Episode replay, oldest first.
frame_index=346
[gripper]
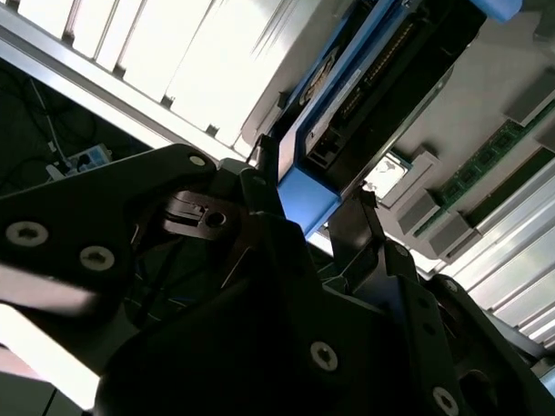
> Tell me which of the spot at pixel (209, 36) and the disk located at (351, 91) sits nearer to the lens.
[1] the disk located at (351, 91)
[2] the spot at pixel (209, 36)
[1] the disk located at (351, 91)
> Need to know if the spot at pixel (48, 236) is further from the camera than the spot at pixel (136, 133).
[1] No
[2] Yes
[1] No
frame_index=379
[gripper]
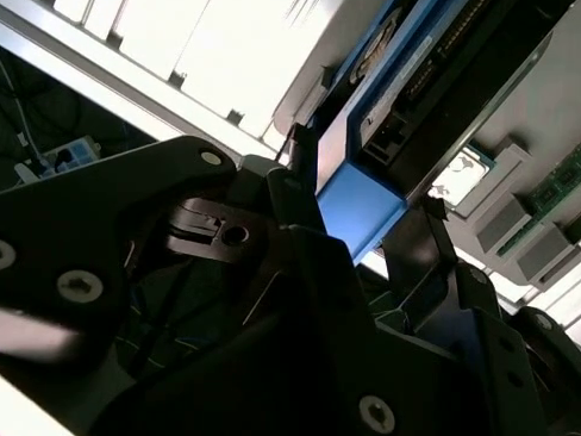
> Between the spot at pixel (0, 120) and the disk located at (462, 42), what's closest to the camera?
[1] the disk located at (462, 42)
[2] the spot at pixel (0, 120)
[1] the disk located at (462, 42)
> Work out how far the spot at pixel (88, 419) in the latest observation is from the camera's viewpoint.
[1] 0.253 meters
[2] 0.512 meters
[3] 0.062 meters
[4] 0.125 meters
[3] 0.062 meters
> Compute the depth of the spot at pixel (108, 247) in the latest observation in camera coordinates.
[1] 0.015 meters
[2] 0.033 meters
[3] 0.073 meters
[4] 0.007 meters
[3] 0.073 meters
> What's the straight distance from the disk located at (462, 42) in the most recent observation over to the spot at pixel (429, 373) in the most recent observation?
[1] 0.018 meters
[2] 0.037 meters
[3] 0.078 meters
[3] 0.078 meters
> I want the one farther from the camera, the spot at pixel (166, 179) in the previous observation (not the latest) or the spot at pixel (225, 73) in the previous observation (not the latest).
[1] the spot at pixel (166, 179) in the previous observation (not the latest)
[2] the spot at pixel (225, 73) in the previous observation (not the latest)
[2] the spot at pixel (225, 73) in the previous observation (not the latest)
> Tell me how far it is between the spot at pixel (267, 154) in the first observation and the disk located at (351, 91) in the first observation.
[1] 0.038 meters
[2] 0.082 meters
[1] 0.038 meters
